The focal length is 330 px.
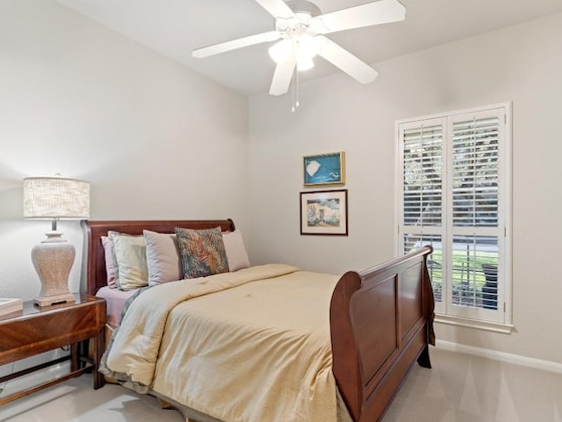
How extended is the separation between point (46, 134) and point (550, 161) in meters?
3.93

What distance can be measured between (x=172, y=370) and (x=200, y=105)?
2855mm

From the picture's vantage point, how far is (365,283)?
151 cm

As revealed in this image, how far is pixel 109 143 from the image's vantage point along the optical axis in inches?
116

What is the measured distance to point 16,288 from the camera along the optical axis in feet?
7.77

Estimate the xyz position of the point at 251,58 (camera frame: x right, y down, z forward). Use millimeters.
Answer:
(-294, -1550, 3346)

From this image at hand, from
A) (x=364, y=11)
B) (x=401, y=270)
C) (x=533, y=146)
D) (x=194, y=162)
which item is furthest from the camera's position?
(x=194, y=162)

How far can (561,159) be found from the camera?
2496 millimetres

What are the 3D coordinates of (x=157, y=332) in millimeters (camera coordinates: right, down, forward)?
(-752, 742, 2023)

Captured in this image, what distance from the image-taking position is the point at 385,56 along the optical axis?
3.25 meters

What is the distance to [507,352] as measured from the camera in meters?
2.70

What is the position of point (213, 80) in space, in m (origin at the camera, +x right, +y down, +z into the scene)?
(-0.79, -1.55, 3.91)

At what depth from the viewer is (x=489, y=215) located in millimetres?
2771

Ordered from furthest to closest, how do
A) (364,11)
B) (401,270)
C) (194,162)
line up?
1. (194,162)
2. (401,270)
3. (364,11)

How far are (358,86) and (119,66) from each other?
7.71ft

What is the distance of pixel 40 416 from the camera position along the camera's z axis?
2078 mm

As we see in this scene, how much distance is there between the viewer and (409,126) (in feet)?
10.5

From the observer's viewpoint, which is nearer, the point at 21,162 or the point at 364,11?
the point at 364,11

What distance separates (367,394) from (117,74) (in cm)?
316

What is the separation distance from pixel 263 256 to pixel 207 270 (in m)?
1.48

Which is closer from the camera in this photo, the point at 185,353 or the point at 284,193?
the point at 185,353

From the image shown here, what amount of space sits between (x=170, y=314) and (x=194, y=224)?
1.62 m

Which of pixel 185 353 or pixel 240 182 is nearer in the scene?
pixel 185 353
